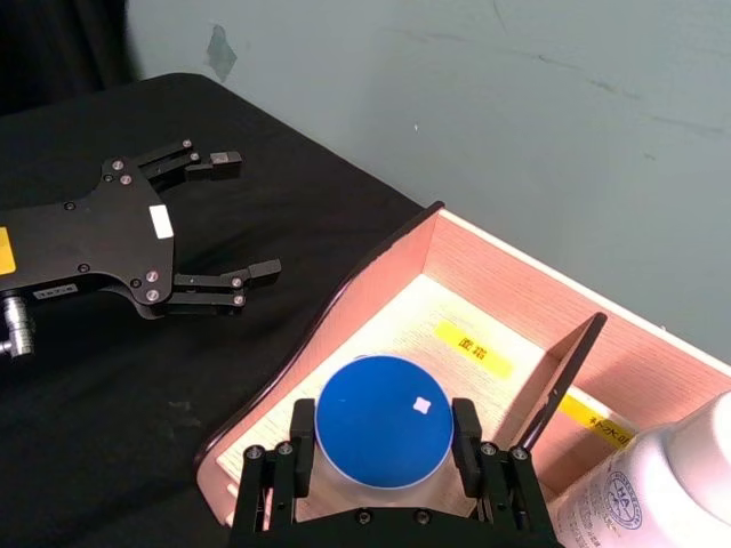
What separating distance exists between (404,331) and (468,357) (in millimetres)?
40

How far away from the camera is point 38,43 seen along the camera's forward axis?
26.85 inches

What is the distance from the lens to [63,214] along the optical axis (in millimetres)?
224

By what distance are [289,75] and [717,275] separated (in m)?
0.481

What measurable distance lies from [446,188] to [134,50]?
2.141ft

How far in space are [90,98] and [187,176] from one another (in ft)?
1.443

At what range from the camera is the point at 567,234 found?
40.4 centimetres

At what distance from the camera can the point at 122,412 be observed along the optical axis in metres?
0.303

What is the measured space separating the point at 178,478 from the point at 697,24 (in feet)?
1.396

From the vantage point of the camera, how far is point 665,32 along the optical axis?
11.26 inches

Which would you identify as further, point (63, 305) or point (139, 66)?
point (139, 66)

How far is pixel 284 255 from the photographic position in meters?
0.425

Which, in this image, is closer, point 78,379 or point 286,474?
point 286,474

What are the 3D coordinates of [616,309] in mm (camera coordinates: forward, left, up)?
(228, -129, -18)

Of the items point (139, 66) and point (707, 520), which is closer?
point (707, 520)

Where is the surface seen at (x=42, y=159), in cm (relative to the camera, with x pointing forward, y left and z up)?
(48.6, 35.0, 12.6)

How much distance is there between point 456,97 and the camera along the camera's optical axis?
0.410m

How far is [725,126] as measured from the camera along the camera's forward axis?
0.290 meters

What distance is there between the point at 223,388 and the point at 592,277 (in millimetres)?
331

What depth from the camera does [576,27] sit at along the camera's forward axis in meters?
0.317

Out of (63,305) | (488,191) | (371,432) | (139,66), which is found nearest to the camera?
(371,432)

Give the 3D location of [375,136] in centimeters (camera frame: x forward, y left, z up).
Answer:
(50.1, -1.4, 15.4)

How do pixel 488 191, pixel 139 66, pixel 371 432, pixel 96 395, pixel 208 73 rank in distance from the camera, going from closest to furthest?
1. pixel 371 432
2. pixel 96 395
3. pixel 488 191
4. pixel 208 73
5. pixel 139 66
